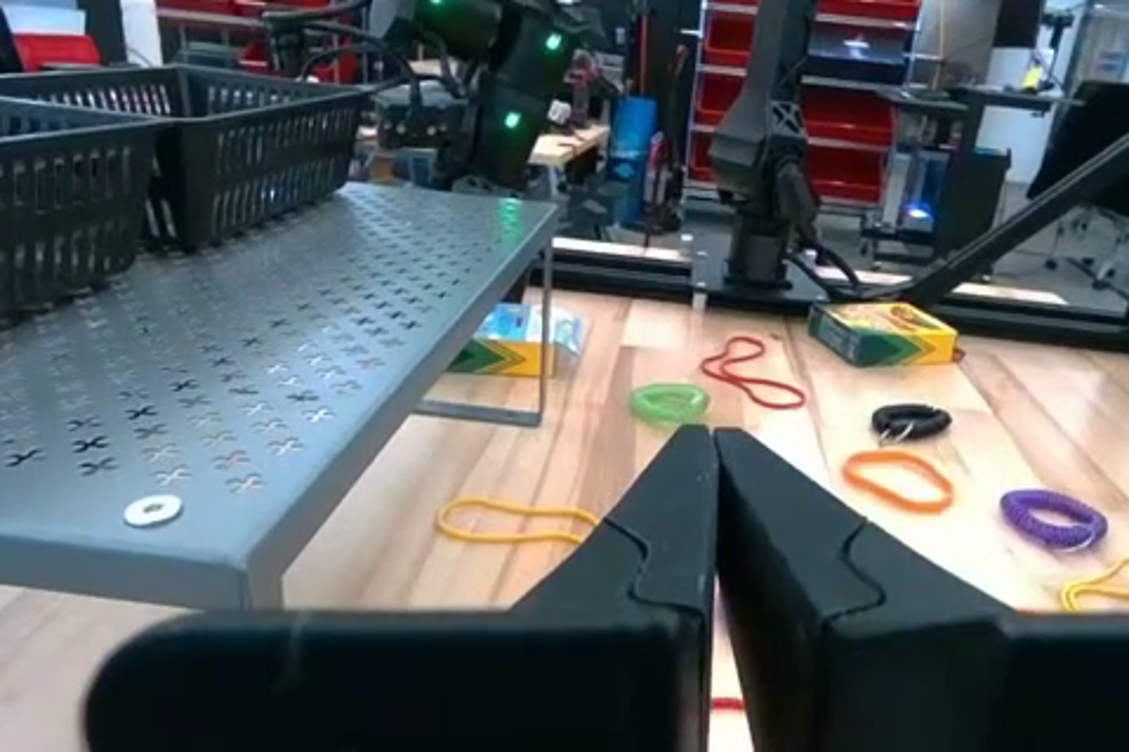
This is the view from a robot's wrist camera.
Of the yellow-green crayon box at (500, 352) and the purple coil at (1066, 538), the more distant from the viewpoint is the yellow-green crayon box.
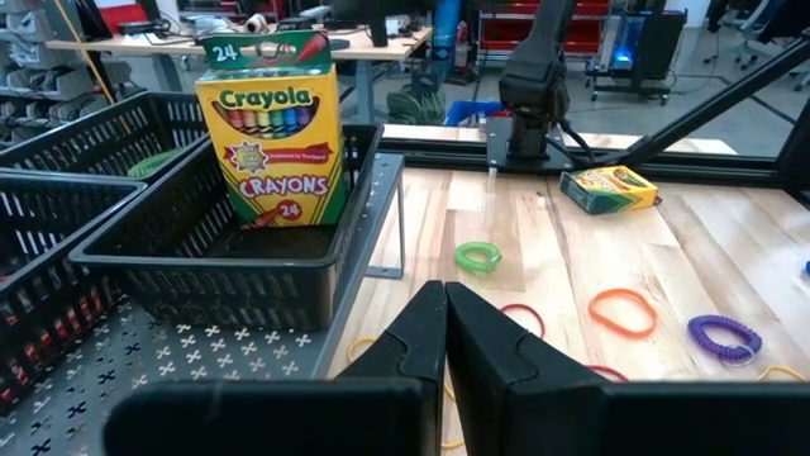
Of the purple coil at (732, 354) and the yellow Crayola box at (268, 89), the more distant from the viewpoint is the purple coil.
